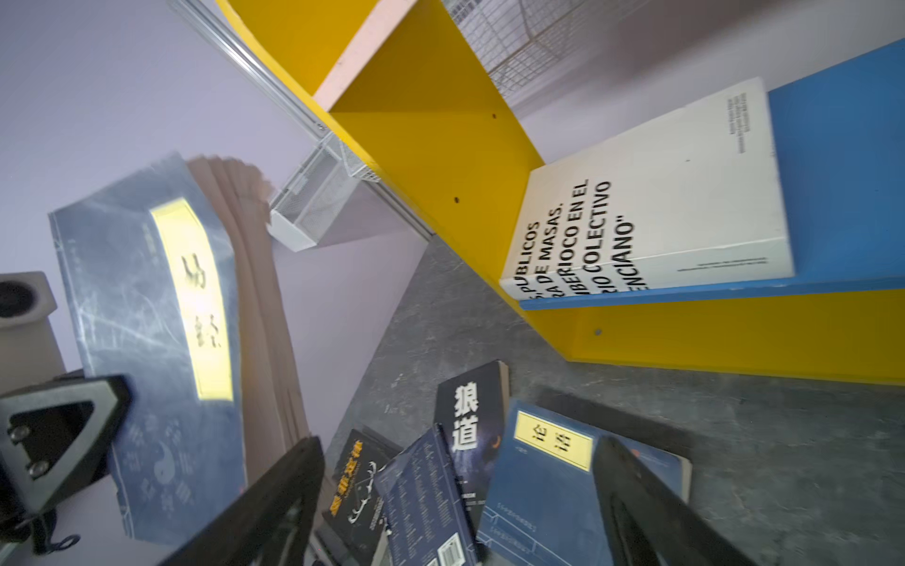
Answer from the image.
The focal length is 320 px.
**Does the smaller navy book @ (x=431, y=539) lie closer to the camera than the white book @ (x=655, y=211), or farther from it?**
farther

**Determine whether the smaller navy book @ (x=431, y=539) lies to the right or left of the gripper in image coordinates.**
left

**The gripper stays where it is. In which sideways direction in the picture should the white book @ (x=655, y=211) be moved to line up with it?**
left

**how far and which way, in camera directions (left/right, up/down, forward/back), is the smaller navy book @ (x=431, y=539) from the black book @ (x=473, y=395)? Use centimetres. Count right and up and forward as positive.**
(-5.8, -14.1, -9.1)

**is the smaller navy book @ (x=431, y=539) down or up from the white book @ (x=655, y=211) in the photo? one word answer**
down

